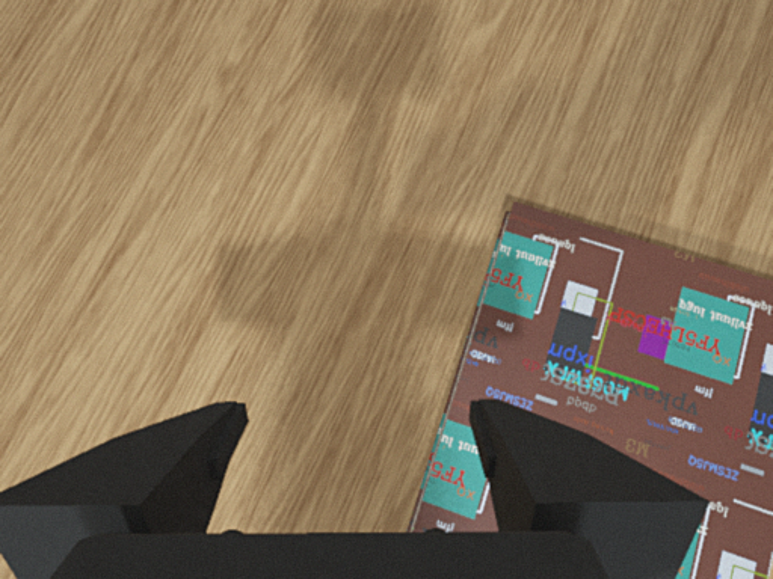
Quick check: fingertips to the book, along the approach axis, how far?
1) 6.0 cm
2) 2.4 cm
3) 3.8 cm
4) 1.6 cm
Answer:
1
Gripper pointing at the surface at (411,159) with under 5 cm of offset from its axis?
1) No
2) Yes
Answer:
1
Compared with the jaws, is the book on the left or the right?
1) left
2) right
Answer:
2
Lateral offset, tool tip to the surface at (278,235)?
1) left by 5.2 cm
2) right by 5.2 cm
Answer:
1
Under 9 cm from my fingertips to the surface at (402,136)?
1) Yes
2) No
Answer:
2
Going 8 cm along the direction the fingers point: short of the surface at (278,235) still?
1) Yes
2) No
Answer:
1
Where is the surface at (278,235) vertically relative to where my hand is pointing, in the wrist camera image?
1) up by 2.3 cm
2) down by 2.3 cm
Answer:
1
